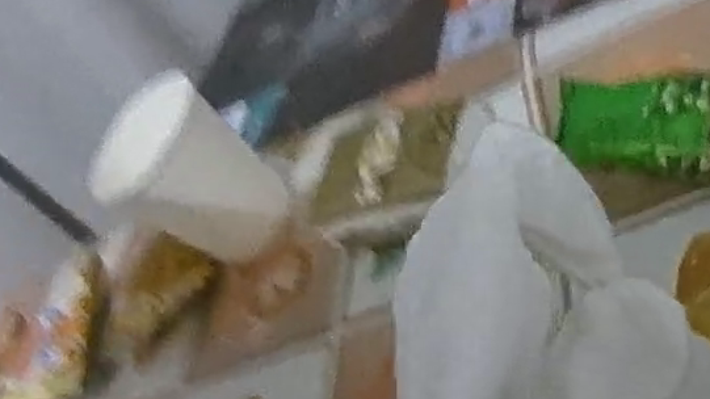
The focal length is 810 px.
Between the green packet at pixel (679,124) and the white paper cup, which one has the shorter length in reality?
The green packet.
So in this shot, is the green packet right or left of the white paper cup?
Right.
